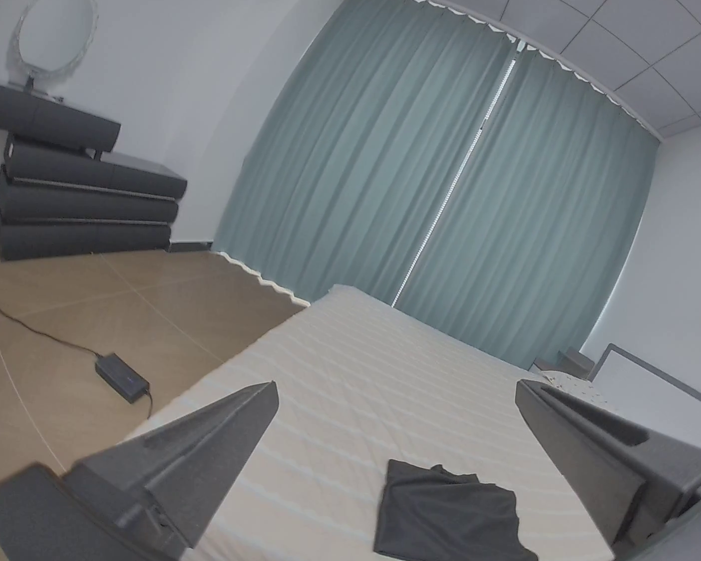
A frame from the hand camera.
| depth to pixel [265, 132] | 1963 mm |
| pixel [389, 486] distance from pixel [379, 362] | 504 mm |
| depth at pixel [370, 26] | 1619 mm |
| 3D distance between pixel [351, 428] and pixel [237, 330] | 1091 mm |
